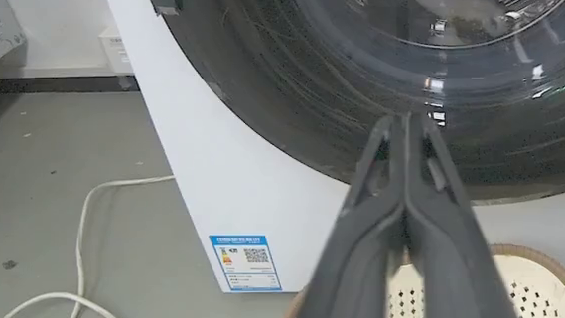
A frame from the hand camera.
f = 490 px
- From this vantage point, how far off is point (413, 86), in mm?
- Approximately 443 millimeters.
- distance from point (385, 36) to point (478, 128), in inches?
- About 4.8 inches.
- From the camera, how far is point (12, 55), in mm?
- Maybe 1252 millimeters.
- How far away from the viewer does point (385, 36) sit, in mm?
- Close to 441 millimeters.
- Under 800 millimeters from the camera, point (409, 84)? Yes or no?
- yes
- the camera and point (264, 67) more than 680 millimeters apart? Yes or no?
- no
